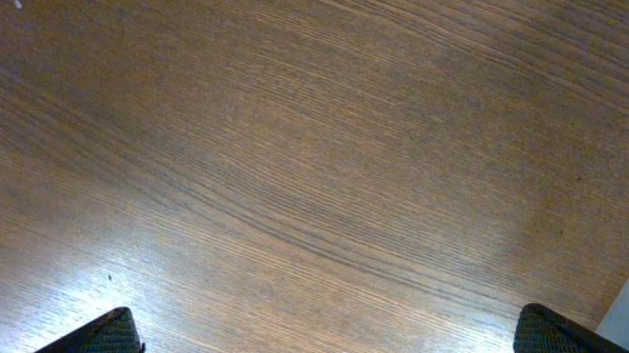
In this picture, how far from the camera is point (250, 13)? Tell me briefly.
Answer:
The camera sees point (250, 13) at a depth of 25.6 centimeters.
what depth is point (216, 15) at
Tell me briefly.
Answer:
The distance between the lens and point (216, 15) is 25.9 centimeters.
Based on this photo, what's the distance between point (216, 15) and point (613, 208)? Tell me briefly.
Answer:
Taking depth into account, point (216, 15) and point (613, 208) are 29.0 centimeters apart.
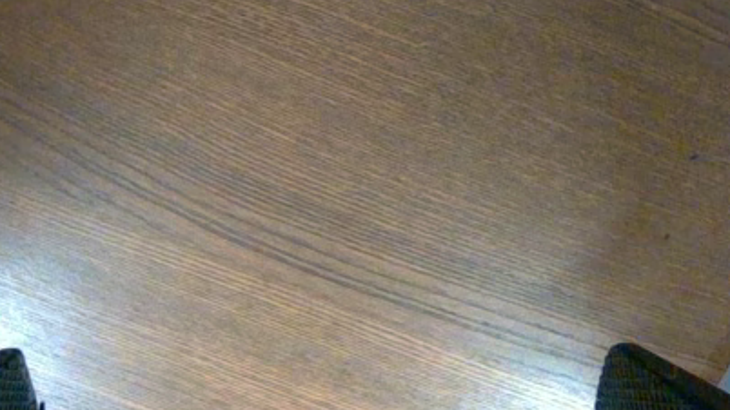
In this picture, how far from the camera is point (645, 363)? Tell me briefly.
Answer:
The camera sees point (645, 363) at a depth of 8.9 centimeters.
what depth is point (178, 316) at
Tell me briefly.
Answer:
The distance between the lens and point (178, 316) is 29.2 centimeters.
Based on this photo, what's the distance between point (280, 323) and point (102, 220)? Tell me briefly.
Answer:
Taking depth into account, point (280, 323) and point (102, 220) are 10.0 centimeters apart.
